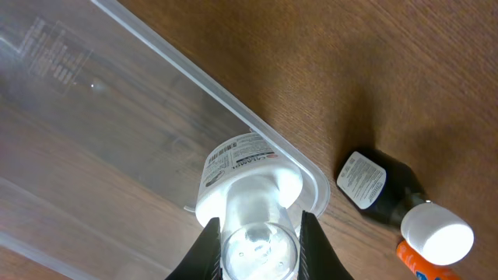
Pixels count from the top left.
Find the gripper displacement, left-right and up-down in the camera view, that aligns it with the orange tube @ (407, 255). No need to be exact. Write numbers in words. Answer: Right by seventeen centimetres, down by fifteen centimetres.
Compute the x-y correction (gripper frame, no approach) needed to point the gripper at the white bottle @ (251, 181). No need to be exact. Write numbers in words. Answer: Right by zero centimetres, up by one centimetre.
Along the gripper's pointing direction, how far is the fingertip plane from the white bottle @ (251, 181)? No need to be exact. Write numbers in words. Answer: Two centimetres.
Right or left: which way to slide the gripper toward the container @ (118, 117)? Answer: Left.
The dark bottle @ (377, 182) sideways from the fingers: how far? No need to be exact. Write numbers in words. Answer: Right by ten centimetres.
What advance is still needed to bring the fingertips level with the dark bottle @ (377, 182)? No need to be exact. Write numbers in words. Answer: Nine centimetres.
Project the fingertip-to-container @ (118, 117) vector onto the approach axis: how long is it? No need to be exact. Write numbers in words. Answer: Thirteen centimetres.
